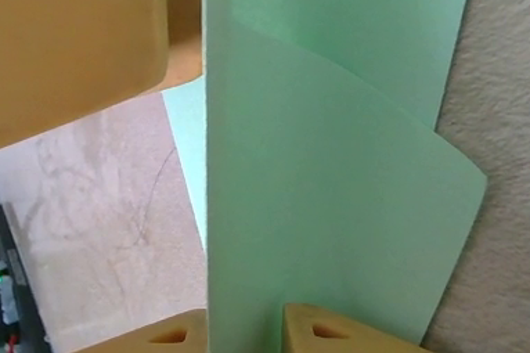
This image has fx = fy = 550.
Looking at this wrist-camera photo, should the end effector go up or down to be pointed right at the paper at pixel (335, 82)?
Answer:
Up
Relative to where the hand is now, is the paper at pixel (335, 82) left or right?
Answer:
Right
